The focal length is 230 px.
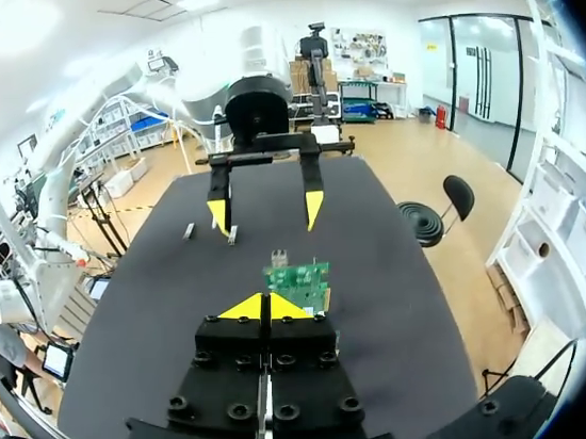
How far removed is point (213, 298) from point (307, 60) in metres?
2.305

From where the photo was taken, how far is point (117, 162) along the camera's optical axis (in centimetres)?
347.1

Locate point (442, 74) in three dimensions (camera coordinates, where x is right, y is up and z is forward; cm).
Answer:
(284.7, 262.7, 280.0)

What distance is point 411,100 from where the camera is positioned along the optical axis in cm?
352.6

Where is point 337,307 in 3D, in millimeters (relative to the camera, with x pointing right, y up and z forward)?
(70, -136, 327)

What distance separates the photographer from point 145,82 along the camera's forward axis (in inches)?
16.42

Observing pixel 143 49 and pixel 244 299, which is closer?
pixel 244 299

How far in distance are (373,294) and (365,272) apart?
4.8cm

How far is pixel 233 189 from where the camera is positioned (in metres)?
0.629

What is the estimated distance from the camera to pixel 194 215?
548 millimetres

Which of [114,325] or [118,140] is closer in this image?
[114,325]

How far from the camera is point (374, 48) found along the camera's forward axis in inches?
114.00

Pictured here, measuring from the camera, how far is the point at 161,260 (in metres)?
0.429

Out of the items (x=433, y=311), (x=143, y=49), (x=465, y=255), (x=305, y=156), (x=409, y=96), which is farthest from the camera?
(x=409, y=96)

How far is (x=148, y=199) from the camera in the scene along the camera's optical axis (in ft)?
7.289

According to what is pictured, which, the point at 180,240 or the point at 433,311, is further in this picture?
the point at 180,240

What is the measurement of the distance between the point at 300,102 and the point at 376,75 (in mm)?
1787

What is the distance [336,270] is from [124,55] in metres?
4.882

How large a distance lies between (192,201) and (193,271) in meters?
0.267

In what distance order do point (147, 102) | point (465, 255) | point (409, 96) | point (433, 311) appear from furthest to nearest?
point (409, 96)
point (465, 255)
point (147, 102)
point (433, 311)

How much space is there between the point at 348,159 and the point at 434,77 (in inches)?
168.47

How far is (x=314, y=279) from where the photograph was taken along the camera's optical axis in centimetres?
22.7

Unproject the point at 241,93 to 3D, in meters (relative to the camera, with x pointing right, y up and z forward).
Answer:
(-0.048, 0.124, 0.191)
